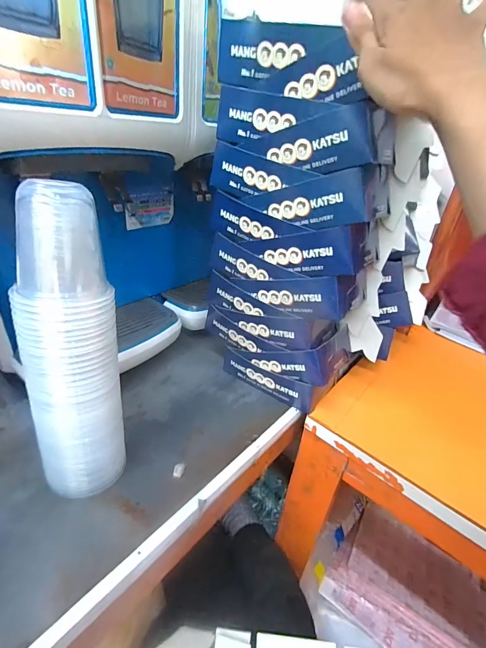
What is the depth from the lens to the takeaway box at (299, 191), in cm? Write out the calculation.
Edges: (210, 179), (388, 204)
Real size parallel to the image plane ≈ 24.1 cm
Size in the image = √((388 − 210)² + (204 − 179)²) = 180 px
Focal length ≈ 340 px
Distance = focal length × real size ÷ size in the image = 340 × 24.1 ÷ 180 = 45.5 cm
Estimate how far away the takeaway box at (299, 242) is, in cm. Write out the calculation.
Edges: (211, 223), (371, 258)
Real size parallel to the image plane ≈ 23.4 cm
Size in the image = √((371 − 211)² + (258 − 223)²) = 164 px
Distance = focal length × real size ÷ size in the image = 340 × 23.4 ÷ 164 = 48.5 cm
